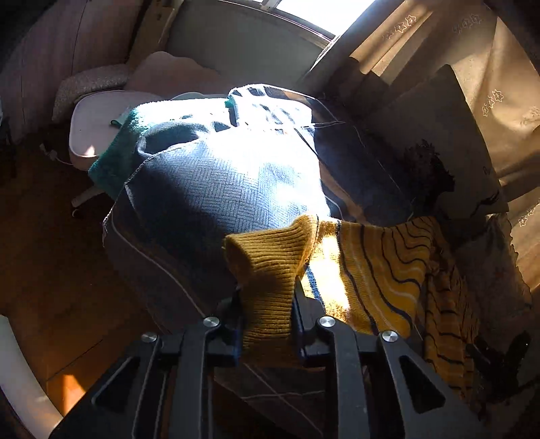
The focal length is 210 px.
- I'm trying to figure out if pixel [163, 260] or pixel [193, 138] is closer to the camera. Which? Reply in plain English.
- Weighing pixel [163, 260] against pixel [193, 138] for camera distance, the nearer is pixel [163, 260].
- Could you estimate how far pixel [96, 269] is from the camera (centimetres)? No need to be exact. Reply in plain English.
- The distance from the camera to pixel [96, 269] is 56 centimeters.
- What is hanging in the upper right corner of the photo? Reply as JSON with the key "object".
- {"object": "beige curtain"}
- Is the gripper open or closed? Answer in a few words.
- Open, with fabric between its fingers
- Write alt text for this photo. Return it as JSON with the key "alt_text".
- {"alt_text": "A tilted view of a dark gripper at a yellow knit garment with dark stripes, lying beside blue and teal fabrics, with a beige curtain behind."}
